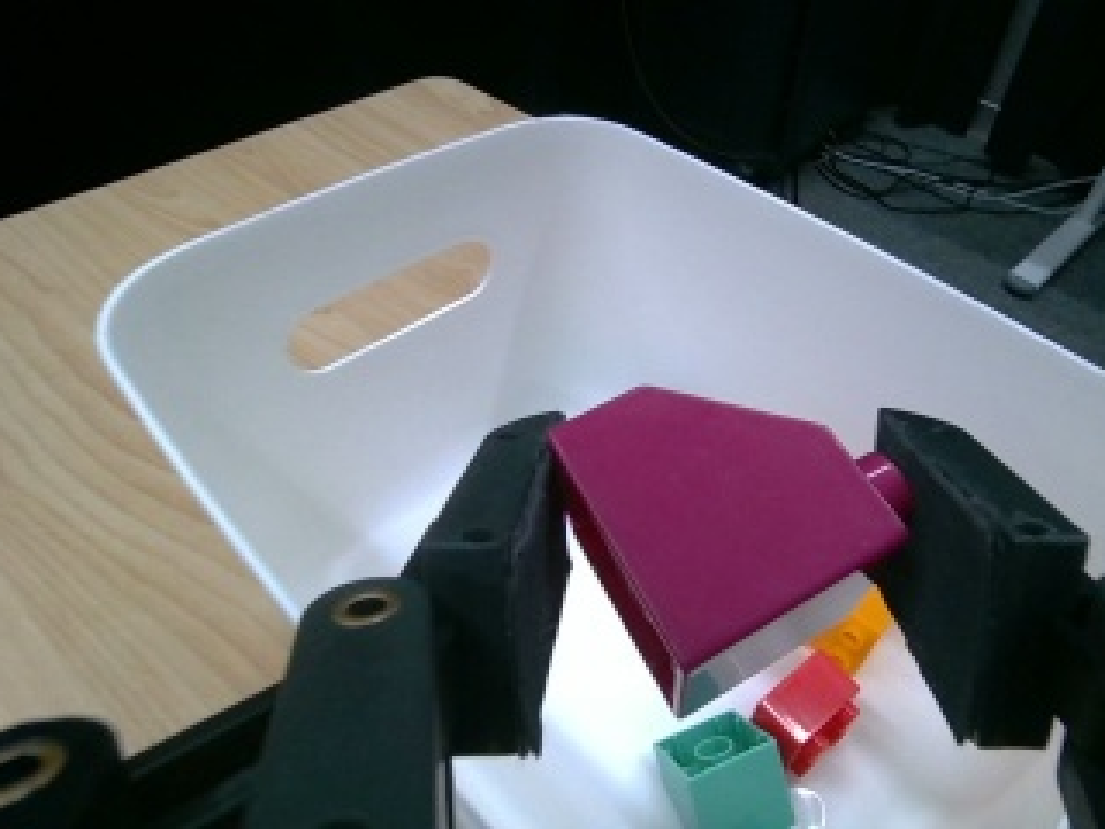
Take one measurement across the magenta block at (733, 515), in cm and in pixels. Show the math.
Real size ≈ 3.6 cm
Endpoints: (659, 387), (807, 644)
Apparent size = sqrt((807 - 659)^2 + (644 - 387)^2) = 297 px
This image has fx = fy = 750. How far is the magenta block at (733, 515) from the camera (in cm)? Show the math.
Distance = focal length * real size / apparent size = 750 * 3.6 / 297 = 9.1 cm
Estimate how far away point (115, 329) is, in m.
0.18
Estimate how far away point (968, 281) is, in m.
1.63
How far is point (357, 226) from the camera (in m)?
0.24
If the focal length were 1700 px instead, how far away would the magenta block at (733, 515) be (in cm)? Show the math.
Distance = focal length * real size / apparent size = 1700 * 3.6 / 297 = 20.6 cm
